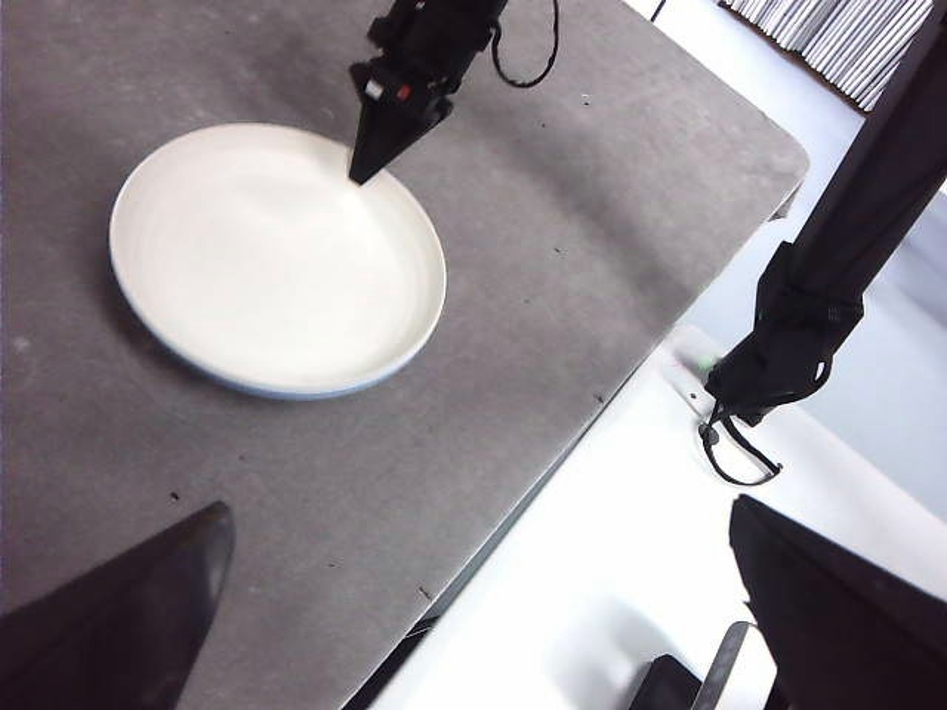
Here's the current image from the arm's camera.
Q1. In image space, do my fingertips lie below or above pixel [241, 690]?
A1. Above.

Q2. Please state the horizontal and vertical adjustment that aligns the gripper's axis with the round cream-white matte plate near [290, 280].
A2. Left 5.6 inches, down 1.9 inches.

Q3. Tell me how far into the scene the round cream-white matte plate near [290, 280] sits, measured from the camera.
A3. 19.2 inches.

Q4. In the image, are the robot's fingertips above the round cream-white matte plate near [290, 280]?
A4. No.

